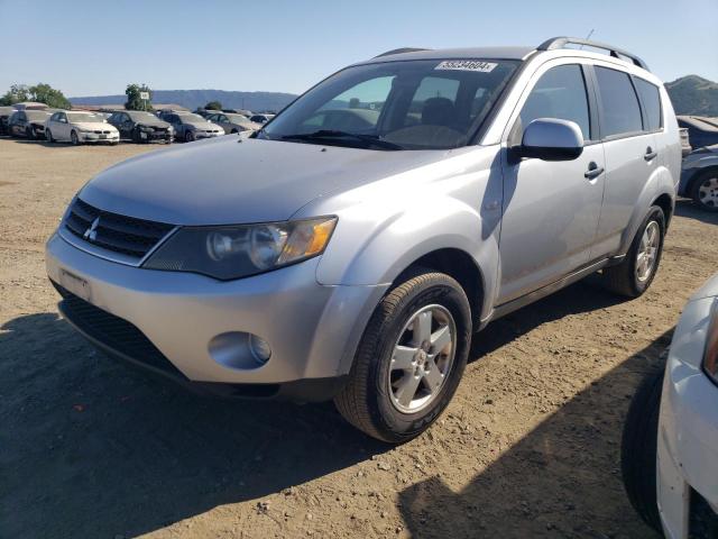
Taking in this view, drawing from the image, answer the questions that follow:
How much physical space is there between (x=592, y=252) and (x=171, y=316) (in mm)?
2792

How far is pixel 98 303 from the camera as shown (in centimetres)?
225

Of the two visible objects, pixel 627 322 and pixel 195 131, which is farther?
pixel 195 131

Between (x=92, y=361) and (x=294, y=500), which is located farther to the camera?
(x=92, y=361)

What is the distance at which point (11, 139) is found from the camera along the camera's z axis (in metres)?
24.9

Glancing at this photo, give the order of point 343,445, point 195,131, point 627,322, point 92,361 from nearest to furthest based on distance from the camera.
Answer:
point 343,445 < point 92,361 < point 627,322 < point 195,131

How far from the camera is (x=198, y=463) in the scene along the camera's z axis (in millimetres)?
2422

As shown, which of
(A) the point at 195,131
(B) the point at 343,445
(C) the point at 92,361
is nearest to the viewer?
(B) the point at 343,445

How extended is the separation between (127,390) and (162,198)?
122 cm

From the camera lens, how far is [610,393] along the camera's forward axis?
3098 millimetres

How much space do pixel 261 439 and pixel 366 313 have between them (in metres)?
0.92

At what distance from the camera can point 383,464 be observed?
2467 mm

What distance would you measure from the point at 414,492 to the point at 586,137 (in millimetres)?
2414

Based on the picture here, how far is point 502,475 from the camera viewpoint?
2406mm

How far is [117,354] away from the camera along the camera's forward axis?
89.8 inches

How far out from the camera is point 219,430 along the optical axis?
2.65m

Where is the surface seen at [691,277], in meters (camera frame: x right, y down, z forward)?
(3.19, 0.08, 5.30)

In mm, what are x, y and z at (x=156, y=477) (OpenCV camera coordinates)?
(-850, 873, 2320)

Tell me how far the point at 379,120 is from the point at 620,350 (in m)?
2.16

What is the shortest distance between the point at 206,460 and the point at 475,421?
131cm

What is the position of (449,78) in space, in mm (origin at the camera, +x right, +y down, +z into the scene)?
(522, -1106, 3197)

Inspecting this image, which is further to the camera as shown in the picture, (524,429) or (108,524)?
(524,429)

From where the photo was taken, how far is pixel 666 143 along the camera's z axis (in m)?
4.44
